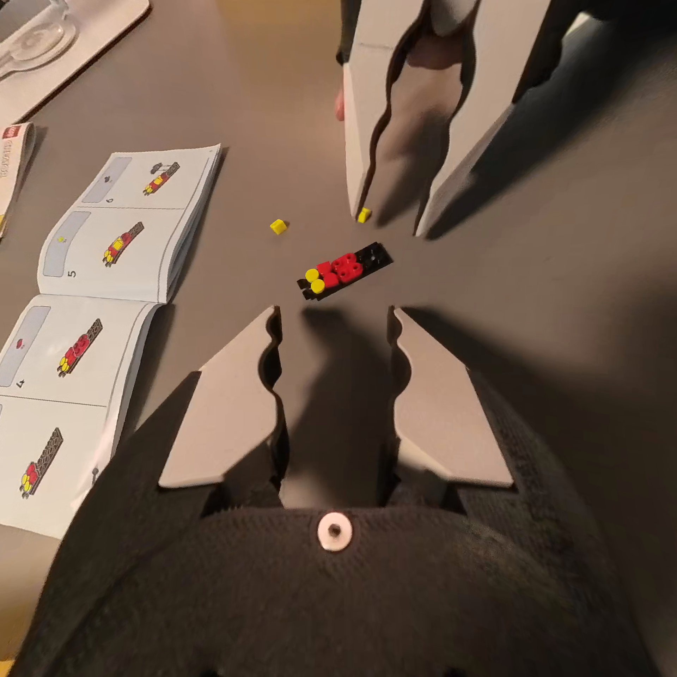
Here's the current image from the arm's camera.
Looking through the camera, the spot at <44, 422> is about one hundred sixty millimetres away.
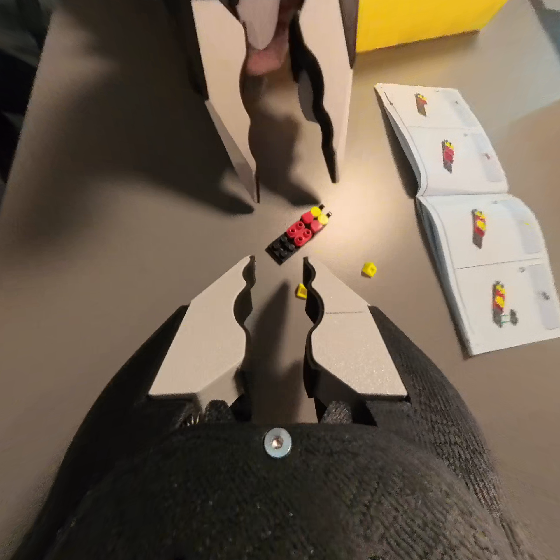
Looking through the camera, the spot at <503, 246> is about one hundred ninety-eight millimetres away.
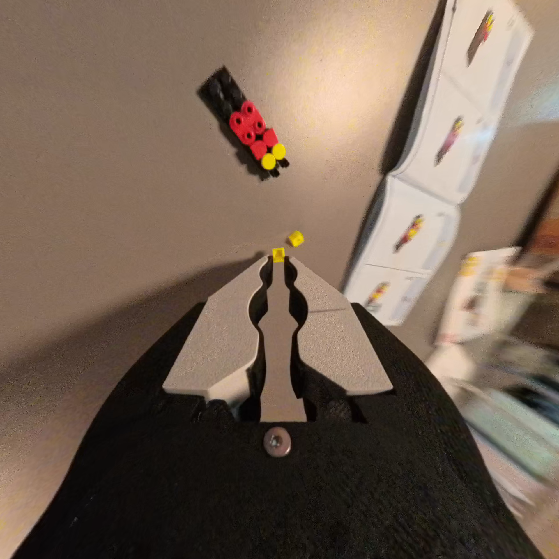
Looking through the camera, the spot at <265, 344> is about one hundred ninety-five millimetres away.
